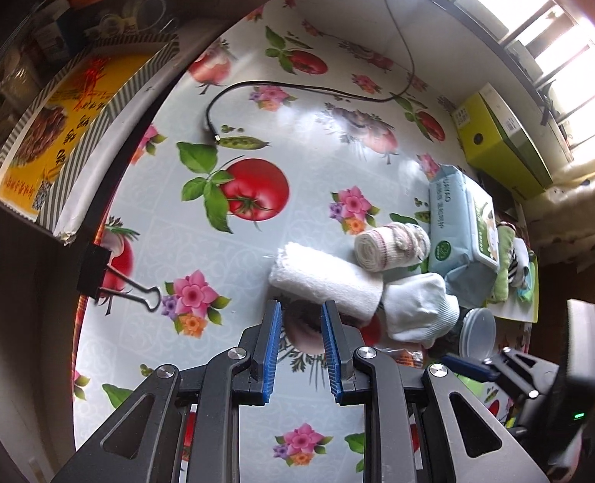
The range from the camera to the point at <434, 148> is 0.326 m.
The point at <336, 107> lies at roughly 0.284 m from the camera.
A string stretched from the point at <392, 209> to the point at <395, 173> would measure 0.056 m.
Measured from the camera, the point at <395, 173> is 0.279 m away.
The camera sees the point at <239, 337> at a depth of 0.187 m.
